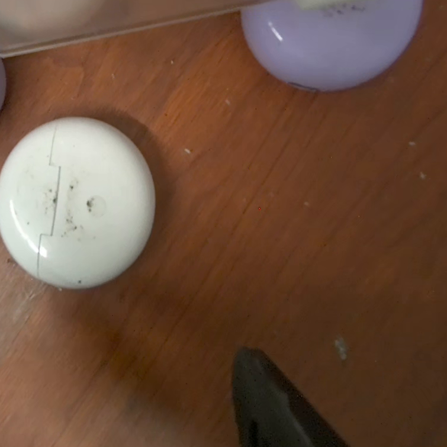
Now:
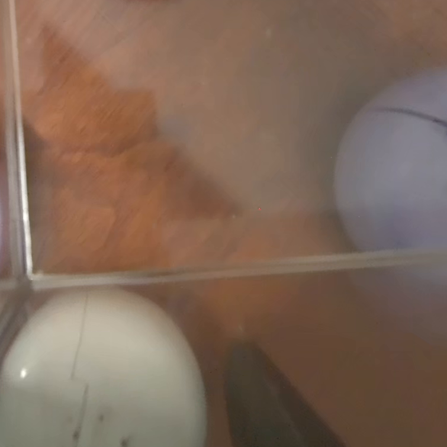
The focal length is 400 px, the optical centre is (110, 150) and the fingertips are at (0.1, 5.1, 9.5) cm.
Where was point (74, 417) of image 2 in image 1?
[52, 188]
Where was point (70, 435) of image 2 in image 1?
[51, 200]
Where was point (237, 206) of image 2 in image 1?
[175, 54]
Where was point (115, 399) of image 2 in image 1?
[80, 174]
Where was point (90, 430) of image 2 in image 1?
[64, 195]
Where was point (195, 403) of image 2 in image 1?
[144, 185]
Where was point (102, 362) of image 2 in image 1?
[70, 152]
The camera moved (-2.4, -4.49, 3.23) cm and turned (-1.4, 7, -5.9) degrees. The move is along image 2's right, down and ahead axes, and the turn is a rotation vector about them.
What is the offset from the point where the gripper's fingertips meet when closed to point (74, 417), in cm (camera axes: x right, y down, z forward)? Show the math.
In image 1: (52, 188)
Lens distortion: small
Corrected for the turn = (52, 188) rotated by (1.4, -7, 5.9) degrees = (-2, 170)
Shift in y = 170 - 417 = -247 px
Pixels from centre = 170 - 150 = 20 px
Depth = (focal length * move down - pixels from centre * move ahead) / shift = (400 * (-4.49) - 20 * 3.23) / (-247) = (-1796 - 64.6) / (-247) = -1860.6 / (-247) = 7.5 cm
Right of the camera ≈ -0.7 cm
Down from the camera ≈ 4.7 cm
From the fingertips = (right, down, depth) - fingertips = (-0.7, 4.7, 7.5) - (0.1, 5.1, 9.5) = (-0.8, -0.4, -2.0) cm
Would the fingertips close on that exact spot? maybe
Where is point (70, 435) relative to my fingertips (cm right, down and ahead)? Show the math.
In image 1: (51, 200)
Lens distortion: small
Corrected for the turn = (51, 200) rotated by (1.4, -7, 5.9) degrees = (-4, 182)
Shift in y = 182 - 435 = -253 px
Pixels from centre = 182 - 150 = 32 px
Depth = (focal length * move down - pixels from centre * move ahead) / shift = (400 * (-4.49) - 32 * 3.23) / (-253) = (-1796 - 103.36) / (-253) = -1899.36 / (-253) = 7.5 cm
Right of the camera ≈ -0.7 cm
Down from the camera ≈ 5.0 cm
From the fingertips = (right, down, depth) - fingertips = (-0.7, 5.0, 7.5) - (0.1, 5.1, 9.5) = (-0.8, -0.1, -2.0) cm
Would the fingertips close on that exact spot? yes
